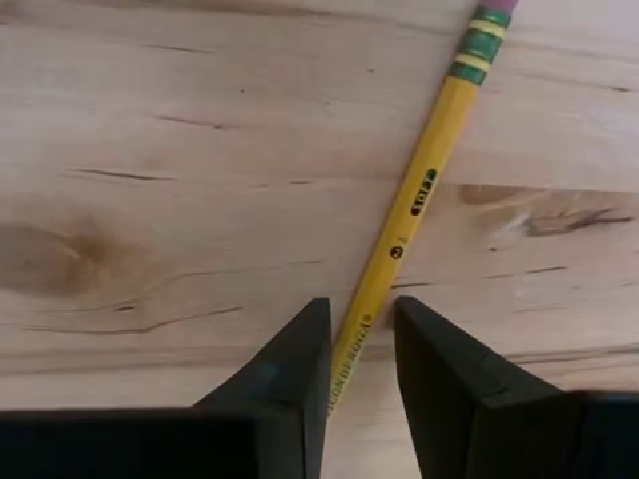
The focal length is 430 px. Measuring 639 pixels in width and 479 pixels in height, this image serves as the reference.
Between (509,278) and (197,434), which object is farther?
(509,278)

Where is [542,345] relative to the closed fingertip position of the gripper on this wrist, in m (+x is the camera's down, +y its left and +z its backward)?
(0.009, -0.049, -0.004)

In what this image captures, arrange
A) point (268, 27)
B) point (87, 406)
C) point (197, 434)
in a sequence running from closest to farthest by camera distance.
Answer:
1. point (197, 434)
2. point (268, 27)
3. point (87, 406)

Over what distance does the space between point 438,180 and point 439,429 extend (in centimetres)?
5.0

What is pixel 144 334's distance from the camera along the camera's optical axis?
97mm

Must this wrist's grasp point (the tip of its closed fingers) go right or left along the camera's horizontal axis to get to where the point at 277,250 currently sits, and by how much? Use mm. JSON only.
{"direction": "left", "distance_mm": 19}

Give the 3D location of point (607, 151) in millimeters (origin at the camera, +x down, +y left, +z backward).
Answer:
(-20, -65, -97)

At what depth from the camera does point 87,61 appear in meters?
0.077

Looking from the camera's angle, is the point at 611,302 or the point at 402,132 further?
the point at 611,302

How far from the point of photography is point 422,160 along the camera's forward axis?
0.292 feet

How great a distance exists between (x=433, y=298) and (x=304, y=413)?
53mm

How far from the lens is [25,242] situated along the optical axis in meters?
0.087

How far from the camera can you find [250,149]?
0.087 meters

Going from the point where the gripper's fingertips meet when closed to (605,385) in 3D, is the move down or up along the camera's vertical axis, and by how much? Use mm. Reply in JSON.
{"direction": "down", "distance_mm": 23}

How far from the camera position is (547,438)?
4.3 centimetres

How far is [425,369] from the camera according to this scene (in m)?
0.077

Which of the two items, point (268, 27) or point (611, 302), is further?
point (611, 302)

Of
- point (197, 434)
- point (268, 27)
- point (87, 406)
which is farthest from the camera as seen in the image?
point (87, 406)

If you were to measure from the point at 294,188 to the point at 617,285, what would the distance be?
87 millimetres

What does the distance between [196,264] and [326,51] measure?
5.1 centimetres

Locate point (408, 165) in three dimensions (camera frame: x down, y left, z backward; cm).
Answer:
(-1.6, -1.9, -9.2)

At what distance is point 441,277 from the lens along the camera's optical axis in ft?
0.336

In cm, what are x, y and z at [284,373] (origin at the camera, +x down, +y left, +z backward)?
(2.1, 0.5, -6.7)

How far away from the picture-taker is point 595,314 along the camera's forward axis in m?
0.113

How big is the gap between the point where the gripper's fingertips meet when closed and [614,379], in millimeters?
78

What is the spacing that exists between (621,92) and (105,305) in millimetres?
122

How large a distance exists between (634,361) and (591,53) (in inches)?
3.36
